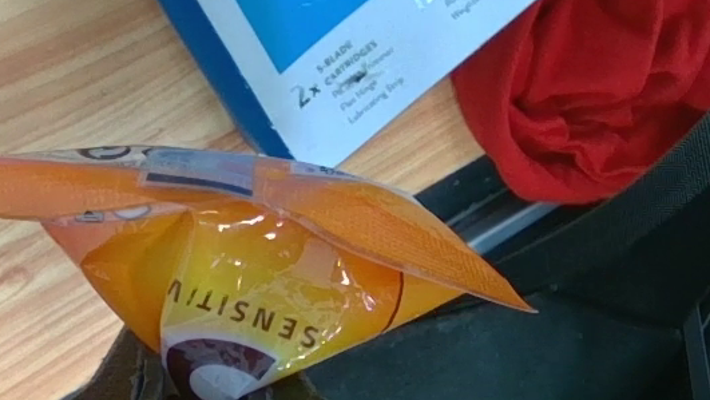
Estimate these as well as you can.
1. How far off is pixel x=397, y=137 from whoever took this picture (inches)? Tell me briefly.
In camera coordinates, pixel x=397, y=137 has a depth of 14 inches.
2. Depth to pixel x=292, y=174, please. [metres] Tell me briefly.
The range from the camera to pixel x=292, y=174 is 0.11 metres.
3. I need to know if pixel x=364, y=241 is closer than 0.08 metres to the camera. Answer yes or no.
No.
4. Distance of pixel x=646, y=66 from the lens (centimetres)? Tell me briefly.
Looking through the camera, pixel x=646, y=66 is about 35 centimetres away.
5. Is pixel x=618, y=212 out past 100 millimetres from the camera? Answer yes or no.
Yes.
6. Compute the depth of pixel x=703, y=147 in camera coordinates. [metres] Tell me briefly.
From where the picture was taken, pixel x=703, y=147 is about 0.17 metres away.
